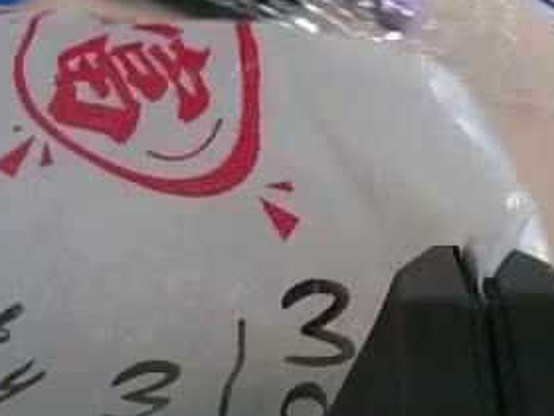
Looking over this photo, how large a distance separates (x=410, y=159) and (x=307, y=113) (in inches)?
0.79

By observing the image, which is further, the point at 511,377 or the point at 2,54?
the point at 2,54

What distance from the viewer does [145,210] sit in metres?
0.12

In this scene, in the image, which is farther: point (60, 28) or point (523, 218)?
point (60, 28)

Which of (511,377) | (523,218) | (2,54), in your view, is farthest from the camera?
(2,54)

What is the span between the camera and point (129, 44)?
14.0 centimetres

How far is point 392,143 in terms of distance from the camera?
4.77 inches

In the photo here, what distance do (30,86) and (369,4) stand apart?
33.9cm

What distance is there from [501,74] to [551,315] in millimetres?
464

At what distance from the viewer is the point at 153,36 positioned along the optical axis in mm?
142

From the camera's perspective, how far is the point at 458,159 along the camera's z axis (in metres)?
0.12

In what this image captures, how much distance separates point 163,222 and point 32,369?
27 millimetres

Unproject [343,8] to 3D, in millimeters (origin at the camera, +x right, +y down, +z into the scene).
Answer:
(38, -111, 435)

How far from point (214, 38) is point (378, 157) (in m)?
0.04

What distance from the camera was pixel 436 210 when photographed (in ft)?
0.36

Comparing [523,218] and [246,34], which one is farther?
[246,34]

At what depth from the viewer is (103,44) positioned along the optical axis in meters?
0.14

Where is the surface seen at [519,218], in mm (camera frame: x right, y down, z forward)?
(33, 1, 103)

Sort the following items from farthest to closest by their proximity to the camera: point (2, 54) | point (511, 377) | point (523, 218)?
point (2, 54), point (523, 218), point (511, 377)

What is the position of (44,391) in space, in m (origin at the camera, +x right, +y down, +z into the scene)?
(-0.029, 0.023, 0.104)

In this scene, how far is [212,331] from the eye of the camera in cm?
10.6

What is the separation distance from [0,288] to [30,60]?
44mm

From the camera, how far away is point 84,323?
0.357 ft
